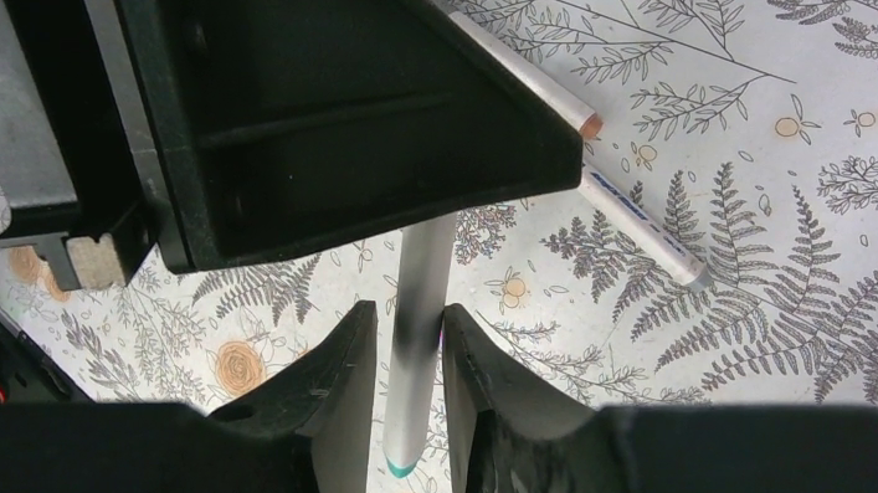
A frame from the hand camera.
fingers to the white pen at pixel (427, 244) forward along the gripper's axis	5 mm
